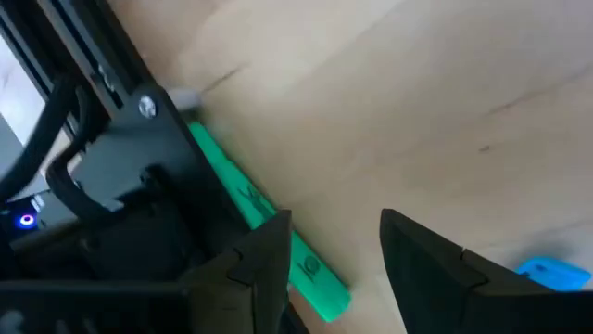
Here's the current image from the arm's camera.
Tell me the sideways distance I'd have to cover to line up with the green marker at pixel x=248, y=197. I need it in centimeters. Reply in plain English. The side offset from the fingertips to the green marker at pixel x=248, y=197 works out to 3.6 centimetres to the left.
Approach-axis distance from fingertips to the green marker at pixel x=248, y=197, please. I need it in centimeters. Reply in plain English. For the fingertips to be even with the green marker at pixel x=248, y=197, the arm must advance 4.3 centimetres.
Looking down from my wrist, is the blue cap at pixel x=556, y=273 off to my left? Nope
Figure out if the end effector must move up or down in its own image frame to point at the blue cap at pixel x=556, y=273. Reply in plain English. To point straight at the blue cap at pixel x=556, y=273, the robot's hand shifts in its camera picture down.
